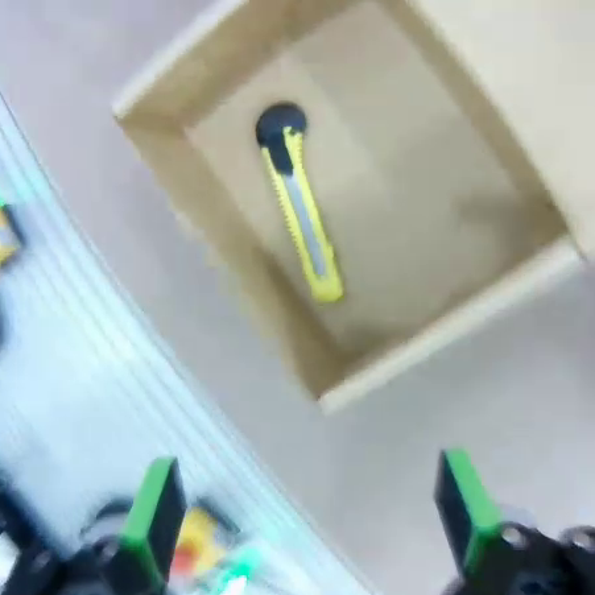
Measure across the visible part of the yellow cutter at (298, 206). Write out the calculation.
True span ≈ 14.8 cm
Edge pixels: (275, 104), (320, 301)
Span in the image = √((320 - 275)² + (301 - 104)²) = 202 px
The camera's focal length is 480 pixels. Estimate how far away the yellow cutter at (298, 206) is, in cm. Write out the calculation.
Distance from the camera = focal length · true span / span in the image = 480 · 14.8 / 202 = 35.2 cm
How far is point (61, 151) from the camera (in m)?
0.380
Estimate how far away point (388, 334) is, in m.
0.355
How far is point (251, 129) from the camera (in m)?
0.336
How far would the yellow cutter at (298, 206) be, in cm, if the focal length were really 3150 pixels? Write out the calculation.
Distance from the camera = focal length · true span / span in the image = 3150 · 14.8 / 202 = 230.8 cm
